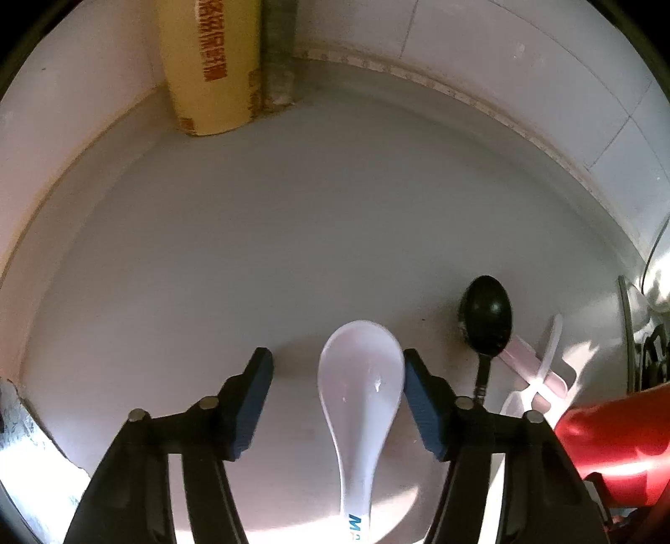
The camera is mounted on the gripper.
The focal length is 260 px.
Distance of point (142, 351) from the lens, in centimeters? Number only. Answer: 11.2
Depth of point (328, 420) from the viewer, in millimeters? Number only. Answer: 100
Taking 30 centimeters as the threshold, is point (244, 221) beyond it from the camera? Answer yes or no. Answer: no
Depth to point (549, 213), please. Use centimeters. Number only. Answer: 21.6
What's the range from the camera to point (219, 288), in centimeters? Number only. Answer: 13.4
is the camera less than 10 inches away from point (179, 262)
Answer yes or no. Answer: yes
